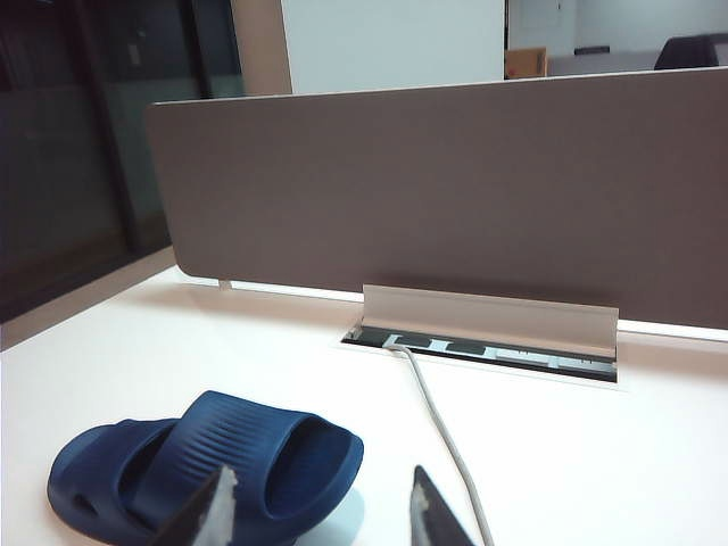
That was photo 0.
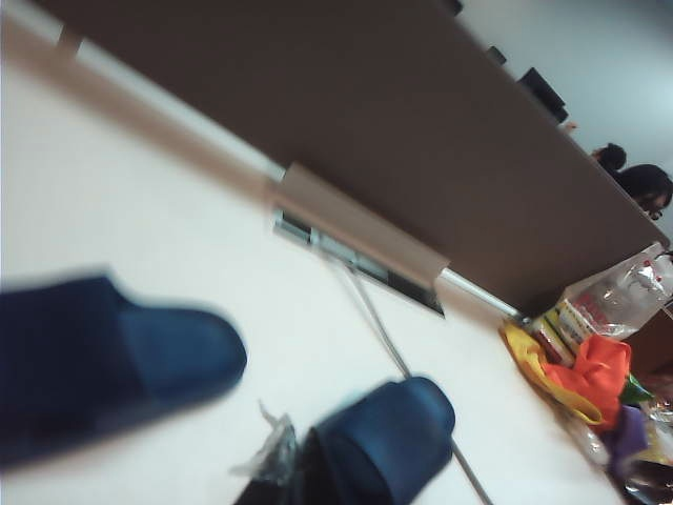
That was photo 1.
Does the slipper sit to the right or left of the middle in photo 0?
left
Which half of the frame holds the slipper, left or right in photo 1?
left
